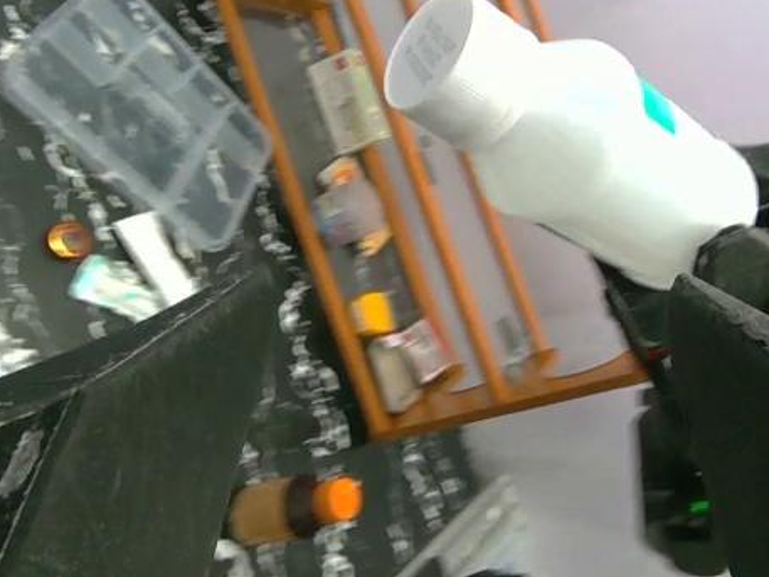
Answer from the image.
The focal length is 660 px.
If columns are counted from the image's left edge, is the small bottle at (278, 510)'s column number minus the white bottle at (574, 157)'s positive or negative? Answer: Negative
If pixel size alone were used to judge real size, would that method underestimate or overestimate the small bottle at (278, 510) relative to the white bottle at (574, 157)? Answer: Underestimate
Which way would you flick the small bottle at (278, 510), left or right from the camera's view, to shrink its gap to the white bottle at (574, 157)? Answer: Right
